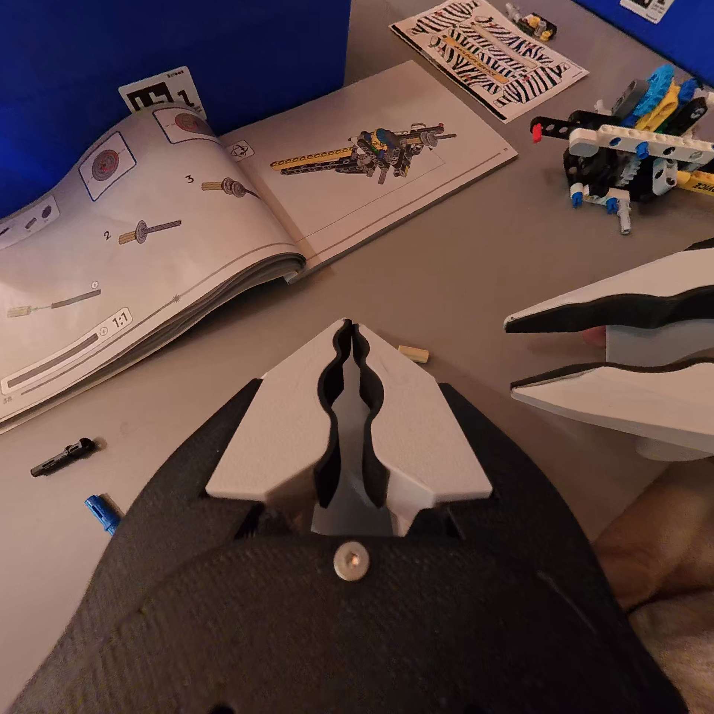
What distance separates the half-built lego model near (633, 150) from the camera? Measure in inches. 7.2 inches.
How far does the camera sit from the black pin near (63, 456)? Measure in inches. 5.4 inches.
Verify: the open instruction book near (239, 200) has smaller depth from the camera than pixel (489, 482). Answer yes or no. No.
